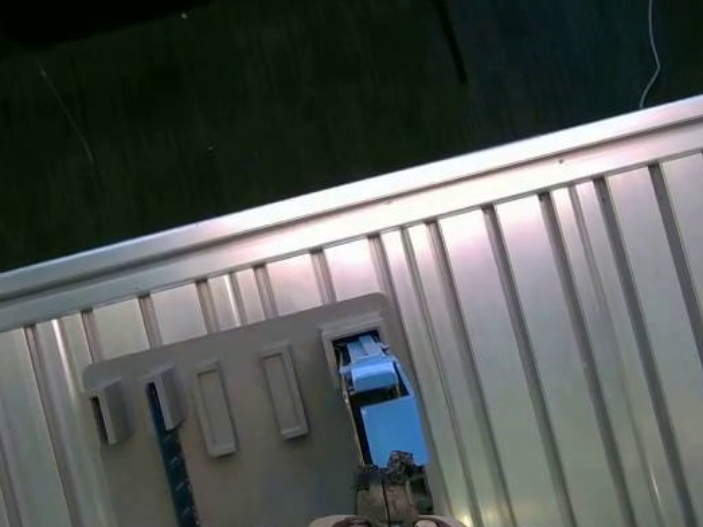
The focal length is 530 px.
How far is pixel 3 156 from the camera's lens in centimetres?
112.2

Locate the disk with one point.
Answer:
(374,385)

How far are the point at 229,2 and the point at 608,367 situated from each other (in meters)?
1.102

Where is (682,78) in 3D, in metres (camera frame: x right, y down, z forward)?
(0.733, -0.410, 1.171)

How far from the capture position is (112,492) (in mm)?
338

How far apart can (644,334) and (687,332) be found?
0.030 meters

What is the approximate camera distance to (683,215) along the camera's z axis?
0.362 metres

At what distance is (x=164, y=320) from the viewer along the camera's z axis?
35.1 centimetres

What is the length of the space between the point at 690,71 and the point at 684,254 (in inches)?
41.51

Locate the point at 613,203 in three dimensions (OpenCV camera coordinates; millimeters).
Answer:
(178, -41, 361)

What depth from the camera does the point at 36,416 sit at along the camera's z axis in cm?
34.6

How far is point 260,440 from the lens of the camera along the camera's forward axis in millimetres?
341

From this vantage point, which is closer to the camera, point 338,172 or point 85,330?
point 85,330

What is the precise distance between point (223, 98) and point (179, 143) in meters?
0.135

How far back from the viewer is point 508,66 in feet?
3.809

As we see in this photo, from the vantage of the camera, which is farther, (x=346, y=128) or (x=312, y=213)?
(x=346, y=128)

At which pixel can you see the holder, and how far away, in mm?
[239,471], 342 mm

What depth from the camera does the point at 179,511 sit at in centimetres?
31.8
